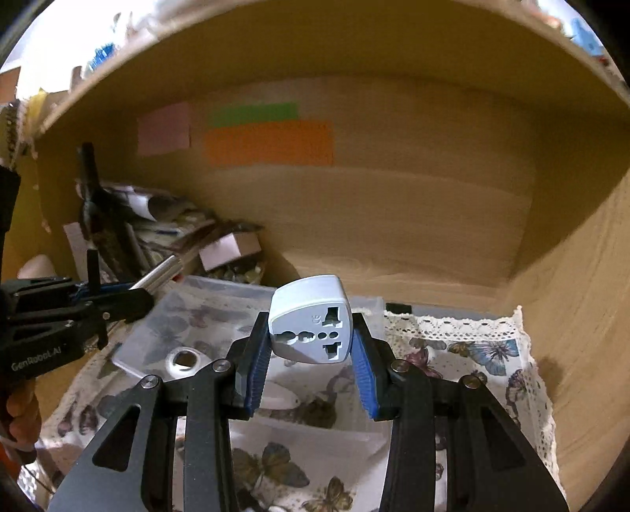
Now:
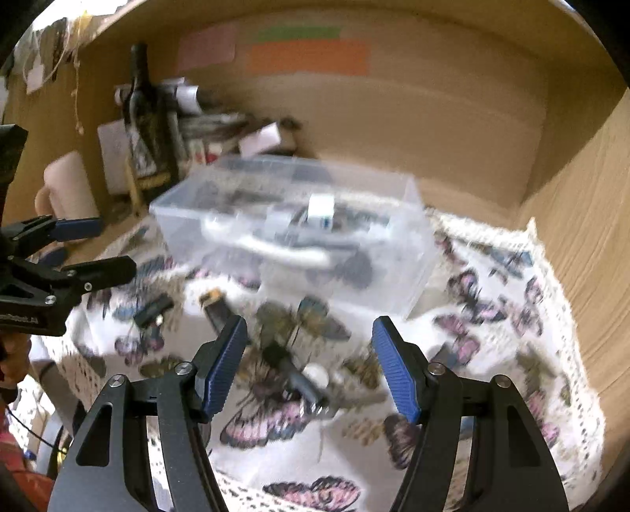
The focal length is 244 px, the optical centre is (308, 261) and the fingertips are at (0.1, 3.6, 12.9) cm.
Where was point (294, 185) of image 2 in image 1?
[259, 301]
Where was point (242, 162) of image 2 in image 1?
[203, 282]
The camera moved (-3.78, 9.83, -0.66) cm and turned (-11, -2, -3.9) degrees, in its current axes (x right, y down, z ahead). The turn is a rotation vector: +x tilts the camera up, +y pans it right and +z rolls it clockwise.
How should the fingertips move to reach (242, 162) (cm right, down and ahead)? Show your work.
Same point in image 1: (203, 282)
Lens distortion: too large to triangulate
Depth by eye ≈ 30.8 cm
Right of the camera ≈ -9.1 cm
Down from the camera ≈ -13.7 cm
From the fingertips = (right, down, depth) − fingertips = (-9.1, -13.7, 30.8) − (0.1, 3.6, 12.9) = (-9.2, -17.3, 17.9) cm
If I closed now, would that point be between the fingertips? no
